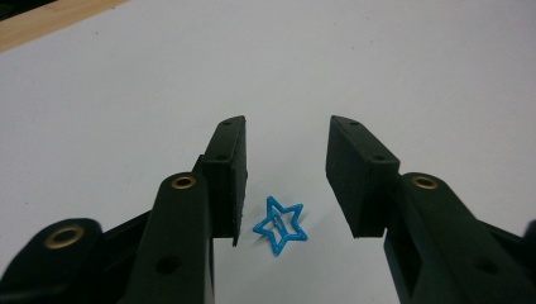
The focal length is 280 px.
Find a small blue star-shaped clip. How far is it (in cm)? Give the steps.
Location: (276, 210)
Opposite edges: (274, 255), (286, 208)
Span in the image = √((286 − 274)² + (255 − 208)²) = 49 px
Real span ≈ 2.6 cm
Distance from the camera = focal length × real span / span in the image = 280 × 2.6 / 49 = 14.9 cm
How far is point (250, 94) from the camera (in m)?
0.214
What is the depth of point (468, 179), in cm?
17.1
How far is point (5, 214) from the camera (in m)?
0.168
